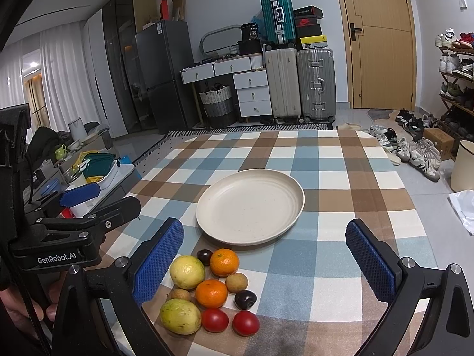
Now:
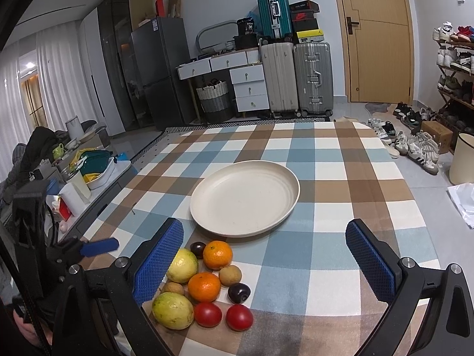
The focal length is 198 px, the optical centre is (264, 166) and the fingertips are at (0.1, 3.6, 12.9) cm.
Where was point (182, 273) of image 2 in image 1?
[190, 280]
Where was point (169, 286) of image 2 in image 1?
[176, 292]
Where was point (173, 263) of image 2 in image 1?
[181, 270]
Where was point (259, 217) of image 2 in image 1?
[265, 226]
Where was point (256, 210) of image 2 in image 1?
[261, 218]
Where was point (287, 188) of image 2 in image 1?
[292, 197]
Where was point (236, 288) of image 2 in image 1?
[242, 295]
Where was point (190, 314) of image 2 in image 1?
[198, 320]
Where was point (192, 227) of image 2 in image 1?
[198, 234]
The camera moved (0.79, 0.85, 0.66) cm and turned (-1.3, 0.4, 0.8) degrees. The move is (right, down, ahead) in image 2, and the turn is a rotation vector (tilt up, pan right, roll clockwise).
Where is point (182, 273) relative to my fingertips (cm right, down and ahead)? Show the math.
In image 1: (190, 280)
Lens distortion: too large to triangulate
Depth by eye ≈ 20.5 cm
Right of the camera ≈ -10.2 cm
Down from the camera ≈ 13.3 cm
Offset = (right, down, depth) − fingertips = (-10.2, 13.3, 20.5) − (0.1, 3.6, 12.9) = (-10.3, 9.7, 7.6) cm
Would closing now pinch that exact spot? no
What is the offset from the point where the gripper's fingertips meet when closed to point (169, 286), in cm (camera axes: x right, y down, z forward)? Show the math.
In image 1: (176, 292)
Lens distortion: too large to triangulate
Depth by eye ≈ 19.6 cm
Right of the camera ≈ -12.2 cm
Down from the camera ≈ 15.2 cm
Offset = (right, down, depth) − fingertips = (-12.2, 15.2, 19.6) − (0.1, 3.6, 12.9) = (-12.3, 11.6, 6.7) cm
Would closing now pinch that exact spot? no
